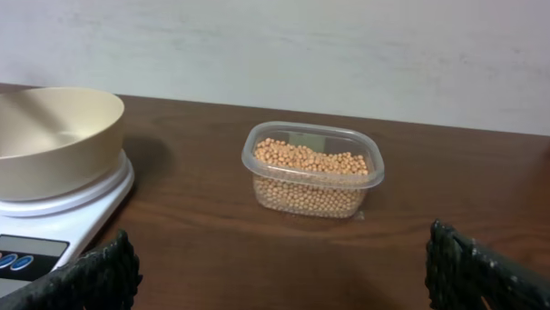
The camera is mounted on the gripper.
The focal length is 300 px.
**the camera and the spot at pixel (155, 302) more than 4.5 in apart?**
Yes.

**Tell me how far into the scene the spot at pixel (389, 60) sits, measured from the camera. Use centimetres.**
55.6 cm.

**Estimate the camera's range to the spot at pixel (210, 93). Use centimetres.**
61.0 cm.

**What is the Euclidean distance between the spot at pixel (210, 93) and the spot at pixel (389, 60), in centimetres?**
36.0 cm.

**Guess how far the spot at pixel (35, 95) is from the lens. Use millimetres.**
352 mm.

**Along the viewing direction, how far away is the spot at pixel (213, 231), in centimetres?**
32.0 cm.

